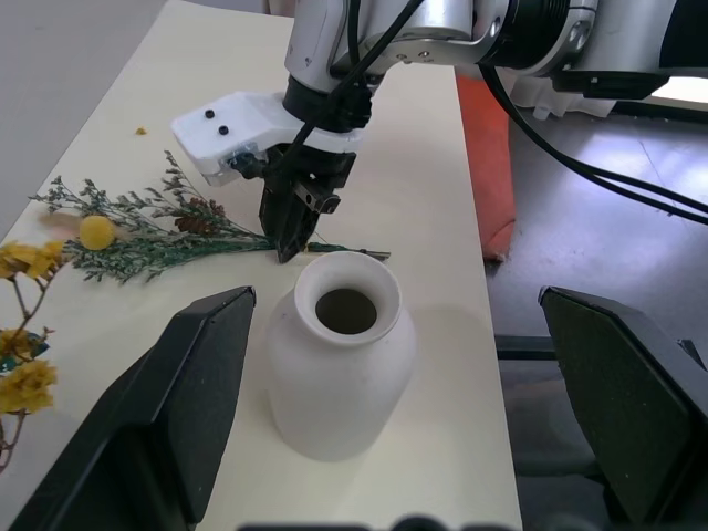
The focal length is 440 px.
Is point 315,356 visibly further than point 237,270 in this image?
No

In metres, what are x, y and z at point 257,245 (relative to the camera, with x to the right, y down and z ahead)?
(-0.079, -0.018, 0.355)

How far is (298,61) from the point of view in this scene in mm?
252

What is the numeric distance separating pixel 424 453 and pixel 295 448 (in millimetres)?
82

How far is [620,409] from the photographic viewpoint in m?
0.07

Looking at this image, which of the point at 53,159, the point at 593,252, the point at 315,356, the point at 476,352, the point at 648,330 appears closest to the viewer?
the point at 648,330

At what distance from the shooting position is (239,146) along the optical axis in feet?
0.80

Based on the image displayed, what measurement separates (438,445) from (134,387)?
0.845 feet

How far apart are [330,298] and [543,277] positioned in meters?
1.34

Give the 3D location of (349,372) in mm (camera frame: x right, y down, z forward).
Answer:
(-2, 46, 191)

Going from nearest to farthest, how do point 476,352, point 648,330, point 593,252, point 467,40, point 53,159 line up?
point 648,330 → point 467,40 → point 476,352 → point 53,159 → point 593,252

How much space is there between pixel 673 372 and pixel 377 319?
0.14 m

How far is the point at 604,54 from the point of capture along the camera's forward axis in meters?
0.24

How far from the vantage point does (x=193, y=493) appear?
2.65 inches

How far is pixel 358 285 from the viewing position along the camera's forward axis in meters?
0.21

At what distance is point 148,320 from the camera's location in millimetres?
320

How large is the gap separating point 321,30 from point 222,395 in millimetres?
220

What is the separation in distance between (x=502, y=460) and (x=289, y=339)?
6.94 inches

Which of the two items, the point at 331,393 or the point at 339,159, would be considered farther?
the point at 339,159

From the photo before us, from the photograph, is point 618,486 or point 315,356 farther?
point 315,356

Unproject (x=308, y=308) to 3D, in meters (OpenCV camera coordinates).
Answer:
(-0.020, 0.018, 0.191)

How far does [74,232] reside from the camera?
35.3 centimetres

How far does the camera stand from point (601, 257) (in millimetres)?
1459
